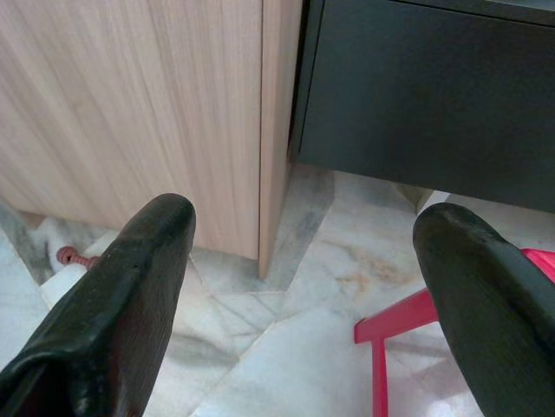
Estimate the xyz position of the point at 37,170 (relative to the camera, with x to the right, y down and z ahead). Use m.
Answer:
(-0.406, -0.067, 0.594)

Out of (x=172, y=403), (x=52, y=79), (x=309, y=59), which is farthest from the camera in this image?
(x=172, y=403)

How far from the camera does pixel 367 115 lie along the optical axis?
1.853 ft

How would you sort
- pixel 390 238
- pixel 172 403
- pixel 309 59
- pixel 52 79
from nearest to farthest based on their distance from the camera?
pixel 52 79 → pixel 309 59 → pixel 172 403 → pixel 390 238

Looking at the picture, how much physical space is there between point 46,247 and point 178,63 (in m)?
0.64

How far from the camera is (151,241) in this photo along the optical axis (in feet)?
0.24

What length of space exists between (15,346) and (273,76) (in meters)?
0.71

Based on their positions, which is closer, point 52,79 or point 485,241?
point 485,241

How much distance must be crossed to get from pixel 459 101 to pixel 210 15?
1.267 ft

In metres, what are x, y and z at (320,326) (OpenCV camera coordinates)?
(0.093, 0.244, 0.732)

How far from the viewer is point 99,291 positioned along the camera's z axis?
0.06m

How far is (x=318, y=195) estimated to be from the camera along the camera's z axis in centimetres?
91.3

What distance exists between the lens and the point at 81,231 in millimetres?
808

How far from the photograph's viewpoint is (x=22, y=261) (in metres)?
0.76

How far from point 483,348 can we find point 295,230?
782 millimetres

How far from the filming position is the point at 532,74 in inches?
18.01

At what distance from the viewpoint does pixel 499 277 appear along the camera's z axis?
0.07 meters

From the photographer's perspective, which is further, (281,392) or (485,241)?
(281,392)

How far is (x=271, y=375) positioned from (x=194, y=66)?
573 mm

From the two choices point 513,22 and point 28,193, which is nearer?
point 513,22

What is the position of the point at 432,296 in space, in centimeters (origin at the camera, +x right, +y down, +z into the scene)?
(4.3, 2.4, 9.5)

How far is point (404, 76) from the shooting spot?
19.54 inches

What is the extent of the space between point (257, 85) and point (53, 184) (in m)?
0.47
